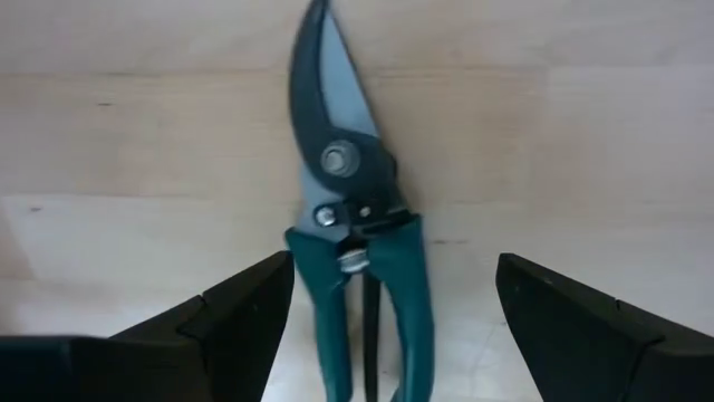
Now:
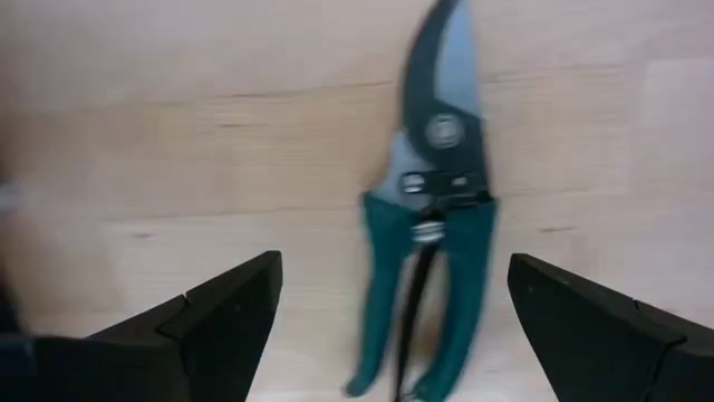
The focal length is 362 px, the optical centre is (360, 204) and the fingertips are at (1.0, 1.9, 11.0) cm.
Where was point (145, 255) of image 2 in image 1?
[41, 227]
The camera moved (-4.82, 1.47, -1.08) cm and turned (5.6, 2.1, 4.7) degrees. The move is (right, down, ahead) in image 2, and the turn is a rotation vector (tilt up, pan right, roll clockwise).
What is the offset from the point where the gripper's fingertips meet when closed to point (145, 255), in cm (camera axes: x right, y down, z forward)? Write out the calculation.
In image 1: (41, 227)
Lens distortion: small
Corrected for the turn = (41, 227) rotated by (-5.6, -2.1, -4.7) degrees = (16, 292)
Parallax in x = 16 - 145 = -129 px
Pixels from centre = 16 - 360 = -344 px
Depth = (focal length * move right - pixels from centre * move ahead) / parallax = (362 * (-4.82) - (-344) * (-1.08)) / (-129) = (-1744.84 - 371.52) / (-129) = -2116.36 / (-129) = 16.4 cm
Right of the camera = (x - centre x) * depth / focal length = (145 - 360) * 16.4 / 362 = -9.7 cm
Down from the camera = (y - centre y) * depth / focal length = (255 - 204) * 16.4 / 362 = 2.3 cm
From the fingertips = (right, down, depth) - fingertips = (-9.7, 2.3, 16.4) - (1.0, 1.9, 11.0) = (-10.7, 0.4, 5.4) cm
Would the fingertips close on that exact spot? no
